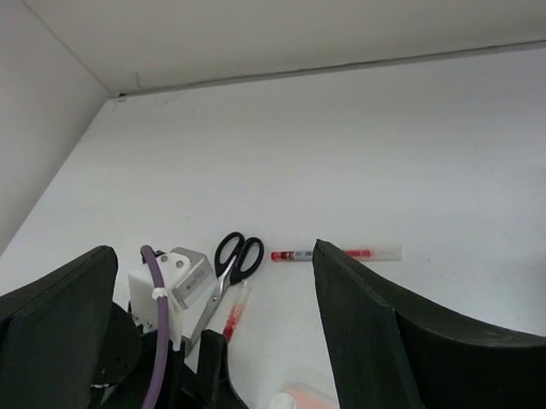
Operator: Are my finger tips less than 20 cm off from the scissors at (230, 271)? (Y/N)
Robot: N
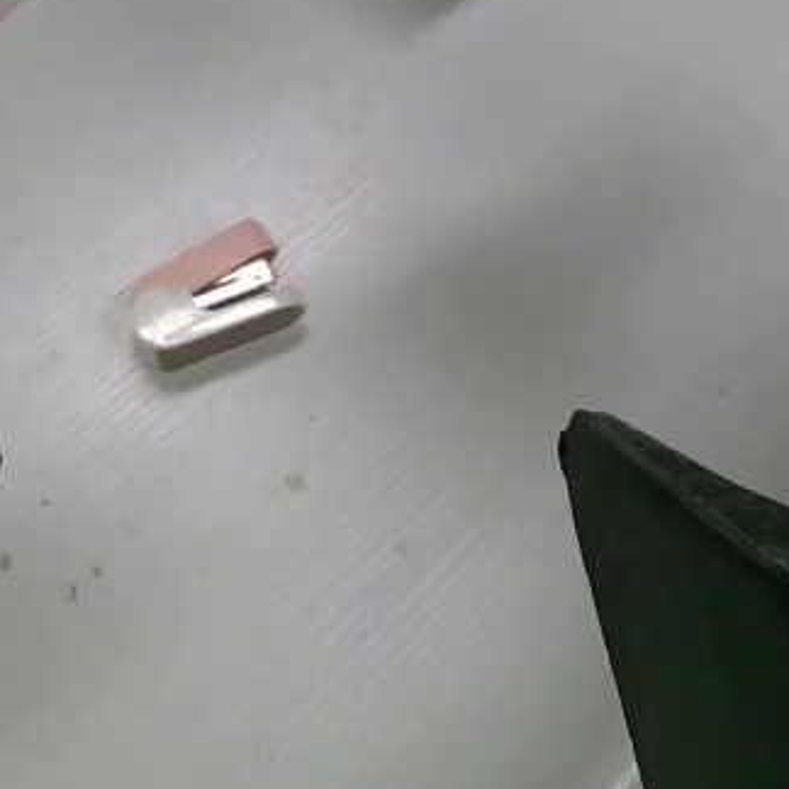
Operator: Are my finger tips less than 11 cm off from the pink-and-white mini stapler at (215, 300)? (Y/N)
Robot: N
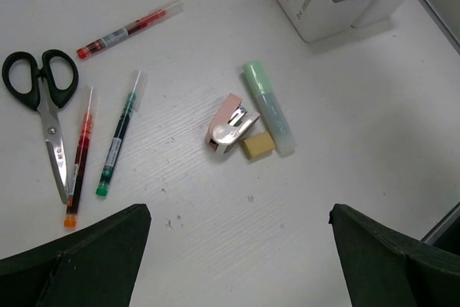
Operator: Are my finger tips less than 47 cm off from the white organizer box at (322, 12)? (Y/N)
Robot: Y
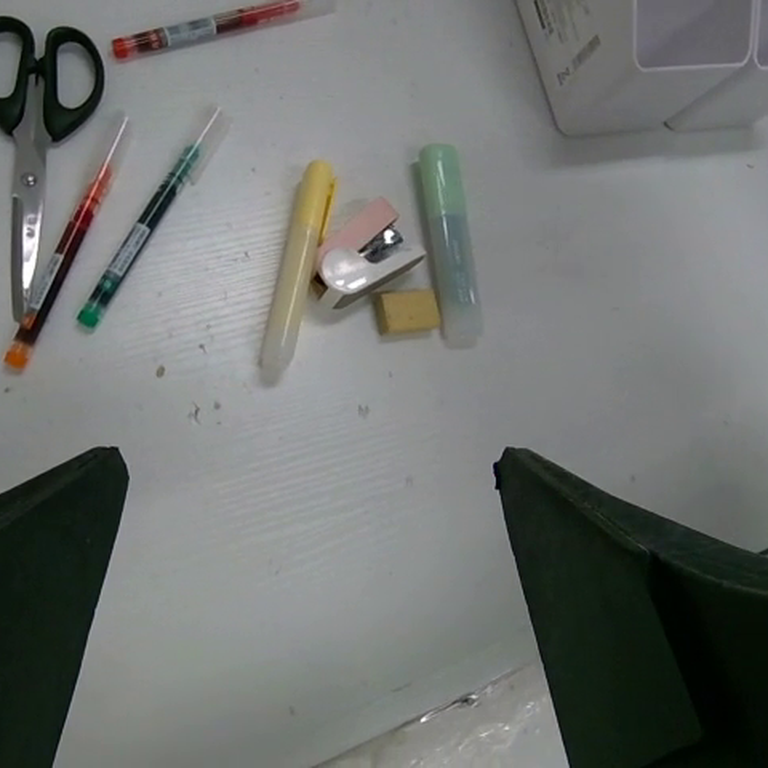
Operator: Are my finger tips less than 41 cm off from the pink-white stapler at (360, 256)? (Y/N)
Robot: Y
